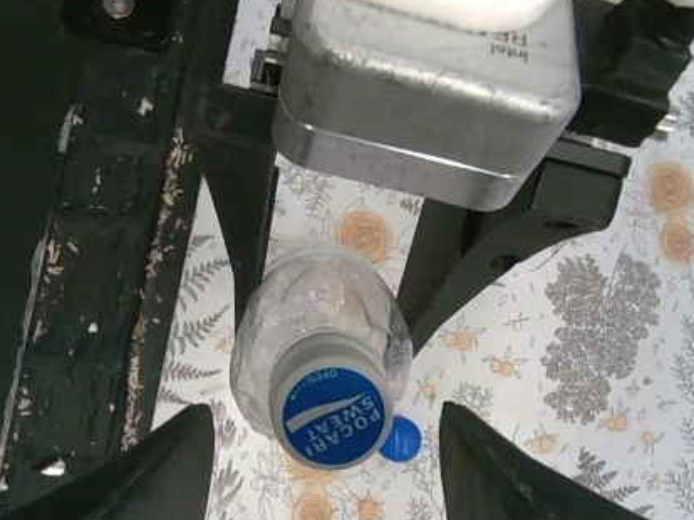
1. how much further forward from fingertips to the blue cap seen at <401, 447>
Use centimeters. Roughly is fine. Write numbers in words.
fourteen centimetres
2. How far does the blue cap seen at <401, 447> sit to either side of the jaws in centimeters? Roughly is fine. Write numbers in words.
right by five centimetres
